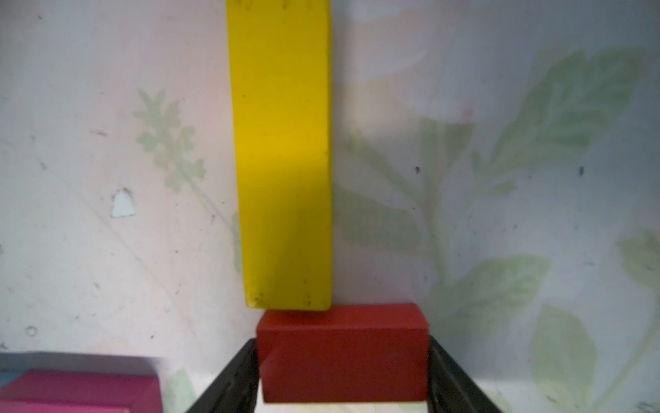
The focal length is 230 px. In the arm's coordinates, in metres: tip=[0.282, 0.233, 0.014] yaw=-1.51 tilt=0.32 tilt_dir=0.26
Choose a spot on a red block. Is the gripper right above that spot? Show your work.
Red block: at (342, 361)
Spot straight below the gripper: (332, 344)
Gap right in the image ≈ 0.004 m
Gap up in the image ≈ 0.006 m (measured parallel to the ground, though from here the point appears below the landing spot)
Image right, in the arm's axes = (cos(yaw), sin(yaw)) = (cos(-1.51), sin(-1.51)) = (0.061, -0.998)
Image up, in the arm's axes = (-sin(yaw), cos(yaw)) = (0.998, 0.061)
Move = gap right × image right + gap up × image up = 0.004 × (0.061, -0.998) + 0.006 × (0.998, 0.061) = (0.006, -0.004) m
New position = tip + move = (0.282, 0.233) + (0.006, -0.004) = (0.288, 0.229) m
Length of the move = √(0.006² + (-0.004)²) = 0.007 m
Lined up (within 0.02 m)? 0.007 < 0.02, so yes
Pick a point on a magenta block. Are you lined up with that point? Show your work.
Magenta block: at (78, 389)
Spot straight below the gripper: (332, 344)
Gap right in the image ≈ -0.107 m
Gap up in the image ≈ -0.021 m
Image right, in the arm's axes = (cos(yaw), sin(yaw)) = (cos(-1.51), sin(-1.51)) = (0.061, -0.998)
Image up, in the arm's axes = (-sin(yaw), cos(yaw)) = (0.998, 0.061)
Move = gap right × image right + gap up × image up = -0.107 × (0.061, -0.998) + (-0.021) × (0.998, 0.061) = (-0.027, 0.106) m
New position = tip + move = (0.282, 0.233) + (-0.027, 0.106) = (0.255, 0.339) m
Length of the move = √((-0.027)² + 0.106²) = 0.109 m
Lined up (within 0.02 m)? 0.109 ≥ 0.02, so no
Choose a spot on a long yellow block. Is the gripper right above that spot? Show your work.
Long yellow block: at (281, 154)
Spot straight below the gripper: (332, 344)
Gap right in the image ≈ -0.016 m
Gap up in the image ≈ 0.069 m
Image right, in the arm's axes = (cos(yaw), sin(yaw)) = (cos(-1.51), sin(-1.51)) = (0.061, -0.998)
Image up, in the arm's axes = (-sin(yaw), cos(yaw)) = (0.998, 0.061)
Move = gap right × image right + gap up × image up = -0.016 × (0.061, -0.998) + 0.069 × (0.998, 0.061) = (0.068, 0.020) m
New position = tip + move = (0.282, 0.233) + (0.068, 0.020) = (0.350, 0.253) m
Length of the move = √(0.068² + 0.020²) = 0.071 m
Lined up (within 0.02 m)? 0.071 ≥ 0.02, so no
